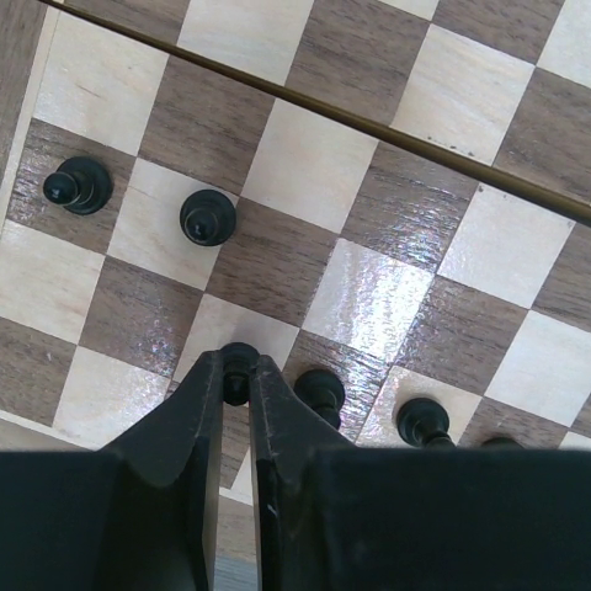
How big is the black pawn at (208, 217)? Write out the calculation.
Actual span ≈ 1.5 cm
Edge pixels: (208, 190), (208, 245)
Span in pixels = 245 - 190 = 55 px
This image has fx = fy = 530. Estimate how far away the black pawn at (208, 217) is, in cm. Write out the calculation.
Distance from the camera = focal length * actual span / span in pixels = 530 * 1.5 / 55 = 14.5 cm
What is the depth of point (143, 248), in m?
0.154
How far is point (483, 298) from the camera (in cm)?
15.6
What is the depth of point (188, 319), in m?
0.159
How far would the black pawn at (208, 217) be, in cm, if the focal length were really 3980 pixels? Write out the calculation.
Distance from the camera = focal length * actual span / span in pixels = 3980 * 1.5 / 55 = 108.5 cm
